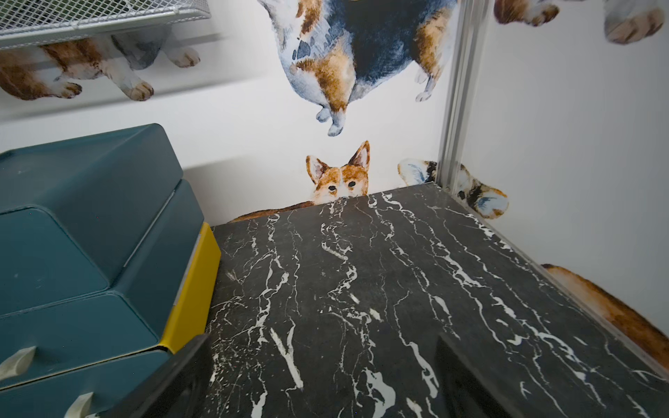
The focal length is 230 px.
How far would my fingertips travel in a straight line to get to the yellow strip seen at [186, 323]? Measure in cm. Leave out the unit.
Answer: 25
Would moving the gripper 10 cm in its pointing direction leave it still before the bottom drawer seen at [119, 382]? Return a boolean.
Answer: false
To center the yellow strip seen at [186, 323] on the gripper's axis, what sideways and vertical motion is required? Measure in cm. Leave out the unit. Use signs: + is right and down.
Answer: (-16, 14)
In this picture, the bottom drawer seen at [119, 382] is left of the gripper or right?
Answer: left
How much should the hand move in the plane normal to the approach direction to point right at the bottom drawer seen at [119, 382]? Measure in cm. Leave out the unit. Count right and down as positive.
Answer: (-21, 16)
